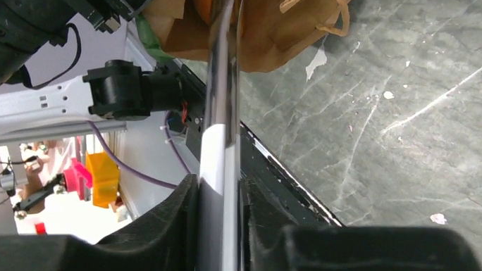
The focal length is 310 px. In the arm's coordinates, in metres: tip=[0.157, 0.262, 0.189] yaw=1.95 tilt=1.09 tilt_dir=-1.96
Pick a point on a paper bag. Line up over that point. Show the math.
Paper bag: at (294, 24)
Going straight down, the gripper lands at: (403, 138)
Offset right in the image ≈ -0.099 m
Offset up in the image ≈ 0.101 m
Image right, in the arm's axes = (cos(yaw), sin(yaw)) = (cos(1.95), sin(1.95)) = (-0.370, 0.929)
Image up, in the arm's axes = (-sin(yaw), cos(yaw)) = (-0.929, -0.370)
Move = offset right × image right + offset up × image up = -0.099 × (-0.370, 0.929) + 0.101 × (-0.929, -0.370) = (-0.057, -0.129) m
New position = tip + move = (0.157, 0.262) + (-0.057, -0.129) = (0.100, 0.133) m
Distance to move = √((-0.057)² + (-0.129)²) = 0.141 m
Lined up before moving (within 0.02 m)? 0.141 ≥ 0.02, so no
